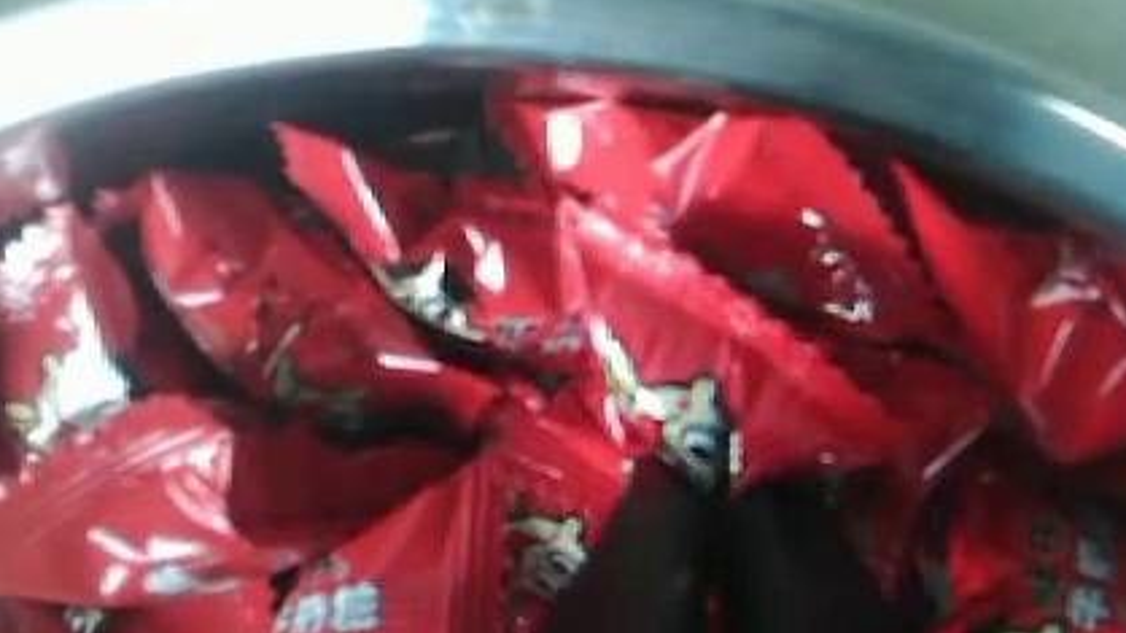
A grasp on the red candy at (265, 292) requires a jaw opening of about 1.6 cm.
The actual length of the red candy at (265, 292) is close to 3.2 cm.
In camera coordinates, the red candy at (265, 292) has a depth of 12.7 cm.
